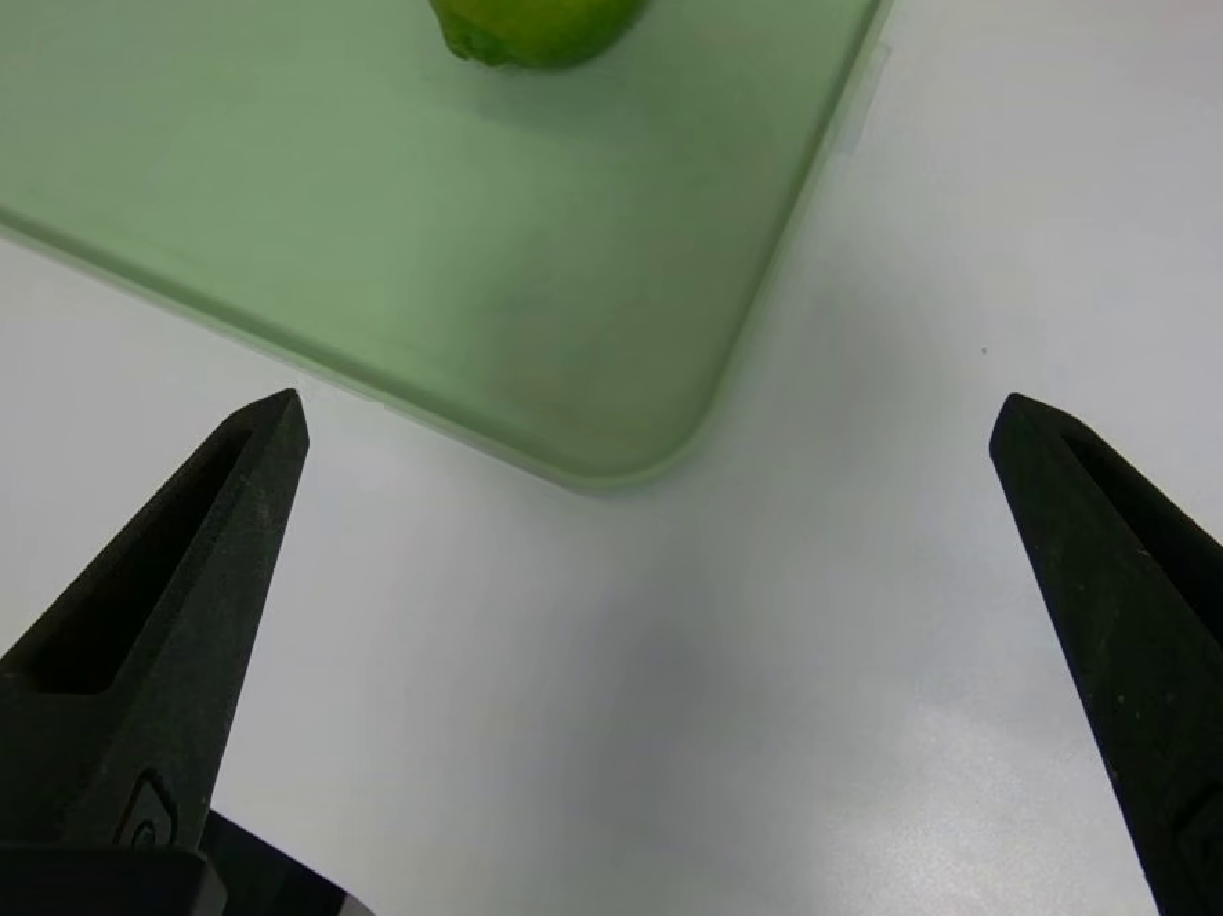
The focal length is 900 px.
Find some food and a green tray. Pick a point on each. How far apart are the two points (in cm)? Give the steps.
Food: pixel (534, 13), depth ≈ 21.9 cm
Green tray: pixel (484, 234), depth ≈ 26.6 cm
Difference in the image plane ≈ 4.6 cm
Depth difference = 26.6 − 21.9 = 4.7 cm
Straight-line distance = √(difference in the image plane² + depth difference²) = √(4.6² + 4.7²) = 6.6 cm
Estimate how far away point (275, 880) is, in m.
0.283
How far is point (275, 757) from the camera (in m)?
0.276
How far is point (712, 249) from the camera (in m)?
0.250
